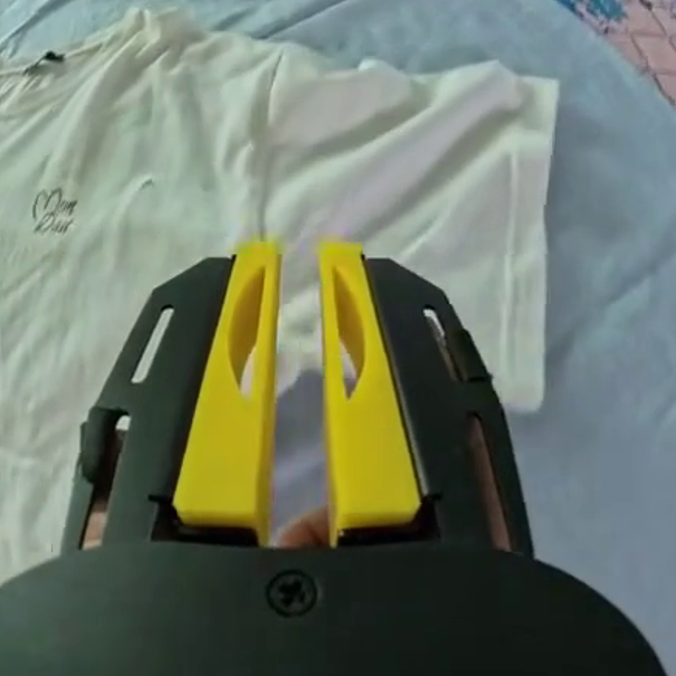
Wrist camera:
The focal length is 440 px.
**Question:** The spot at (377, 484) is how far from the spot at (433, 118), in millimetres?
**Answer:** 263

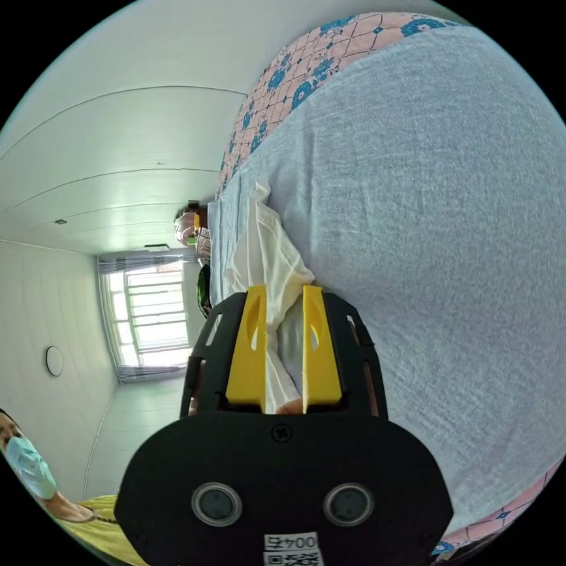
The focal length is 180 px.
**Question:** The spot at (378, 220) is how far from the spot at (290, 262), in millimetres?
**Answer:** 118

